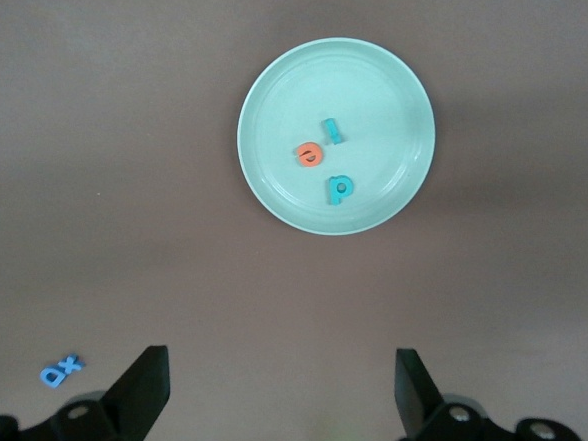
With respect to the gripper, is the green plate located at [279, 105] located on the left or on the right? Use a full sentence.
To bring the tool in line with the green plate located at [279, 105], nudge it left.
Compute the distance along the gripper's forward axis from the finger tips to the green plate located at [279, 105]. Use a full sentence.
The green plate located at [279, 105] lies ahead of the gripper tips, along the gripper axis, by 24.9 centimetres.
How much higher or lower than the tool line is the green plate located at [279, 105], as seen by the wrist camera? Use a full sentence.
The up/down move of the end effector in its own frame that lines it up with the green plate located at [279, 105] is 14.5 centimetres up.
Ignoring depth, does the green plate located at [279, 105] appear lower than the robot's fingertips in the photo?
No.
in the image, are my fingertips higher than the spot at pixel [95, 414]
Yes.
